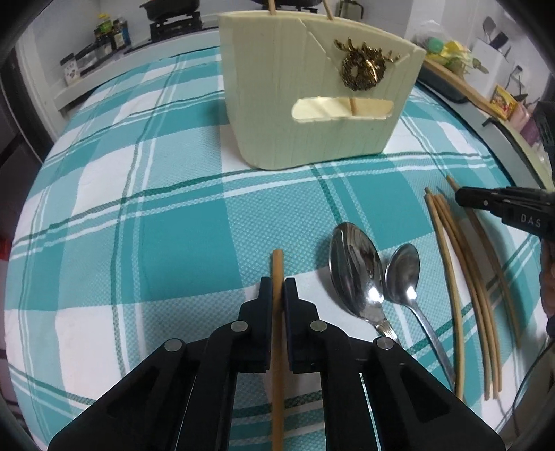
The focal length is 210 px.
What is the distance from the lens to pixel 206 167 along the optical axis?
6.92 inches

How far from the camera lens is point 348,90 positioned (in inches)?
4.71

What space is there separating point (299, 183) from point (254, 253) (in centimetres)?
6.9

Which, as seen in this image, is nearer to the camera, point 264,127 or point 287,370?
point 287,370

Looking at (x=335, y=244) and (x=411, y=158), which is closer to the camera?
(x=335, y=244)

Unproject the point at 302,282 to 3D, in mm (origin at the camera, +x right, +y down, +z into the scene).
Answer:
(17, 33, 131)

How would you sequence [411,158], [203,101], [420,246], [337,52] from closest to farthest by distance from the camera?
[337,52] < [420,246] < [411,158] < [203,101]

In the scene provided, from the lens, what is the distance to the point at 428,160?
0.202 meters

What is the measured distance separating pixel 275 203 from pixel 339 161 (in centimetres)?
7.8

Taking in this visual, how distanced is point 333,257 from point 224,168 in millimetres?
117

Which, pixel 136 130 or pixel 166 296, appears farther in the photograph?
pixel 136 130

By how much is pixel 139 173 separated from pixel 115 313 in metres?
0.129

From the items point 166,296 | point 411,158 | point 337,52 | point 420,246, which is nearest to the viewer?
point 337,52

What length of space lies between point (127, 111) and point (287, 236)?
12.61 inches

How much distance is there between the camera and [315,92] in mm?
118

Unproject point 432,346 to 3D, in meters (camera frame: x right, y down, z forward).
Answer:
(0.113, 0.085, 0.106)

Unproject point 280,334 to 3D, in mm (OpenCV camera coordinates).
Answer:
(3, 60, 112)

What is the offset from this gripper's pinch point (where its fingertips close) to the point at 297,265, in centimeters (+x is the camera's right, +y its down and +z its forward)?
(1.4, -1.2, 0.5)

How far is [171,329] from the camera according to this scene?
11.1 centimetres

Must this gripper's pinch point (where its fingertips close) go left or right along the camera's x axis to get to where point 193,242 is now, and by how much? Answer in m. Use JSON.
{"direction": "left", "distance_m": 0.057}

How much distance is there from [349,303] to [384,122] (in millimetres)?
156

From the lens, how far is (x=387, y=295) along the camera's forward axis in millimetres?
127

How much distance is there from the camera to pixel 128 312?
0.369ft

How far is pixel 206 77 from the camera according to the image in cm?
28.3

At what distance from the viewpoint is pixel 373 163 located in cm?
18.8

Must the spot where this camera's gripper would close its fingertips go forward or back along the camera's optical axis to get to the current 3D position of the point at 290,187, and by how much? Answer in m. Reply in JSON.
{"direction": "forward", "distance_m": 0.036}

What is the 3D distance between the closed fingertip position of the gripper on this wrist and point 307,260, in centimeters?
2.7
